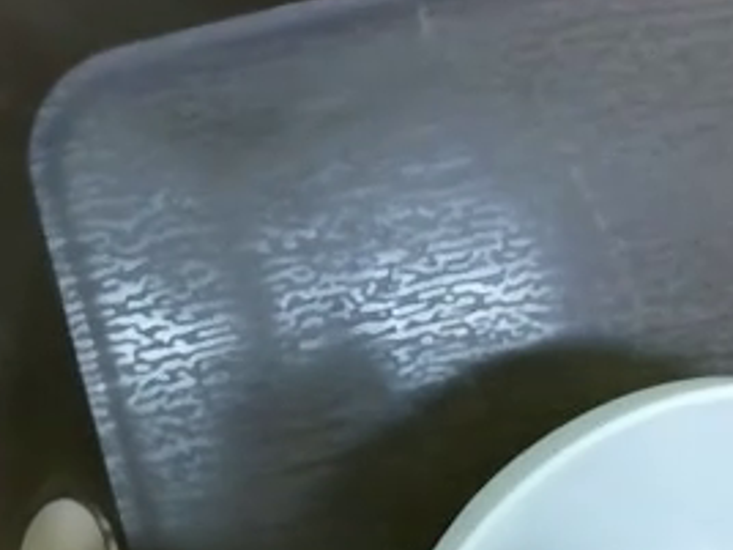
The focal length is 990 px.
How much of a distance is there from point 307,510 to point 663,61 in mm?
121

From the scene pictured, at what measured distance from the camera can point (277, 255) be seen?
0.618ft

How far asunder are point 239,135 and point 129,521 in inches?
3.03

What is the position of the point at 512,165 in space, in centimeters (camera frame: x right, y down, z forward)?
(3.0, -2.2, 20.0)

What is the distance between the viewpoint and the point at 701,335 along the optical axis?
212 millimetres

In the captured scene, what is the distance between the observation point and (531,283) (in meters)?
0.202

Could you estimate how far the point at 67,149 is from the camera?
0.577ft

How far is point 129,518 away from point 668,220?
12.8cm

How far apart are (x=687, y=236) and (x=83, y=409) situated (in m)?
0.132

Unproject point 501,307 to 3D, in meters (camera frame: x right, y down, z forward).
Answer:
(0.028, 0.006, 0.201)

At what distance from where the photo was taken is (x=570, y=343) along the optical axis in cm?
20.5

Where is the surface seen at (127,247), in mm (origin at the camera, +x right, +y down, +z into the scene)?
(-44, -5, 180)

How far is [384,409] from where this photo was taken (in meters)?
0.195

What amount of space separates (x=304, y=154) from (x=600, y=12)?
0.072m

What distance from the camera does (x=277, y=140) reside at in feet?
0.615

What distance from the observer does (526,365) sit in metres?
0.202

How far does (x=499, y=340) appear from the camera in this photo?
201 millimetres

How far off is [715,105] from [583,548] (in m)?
0.100
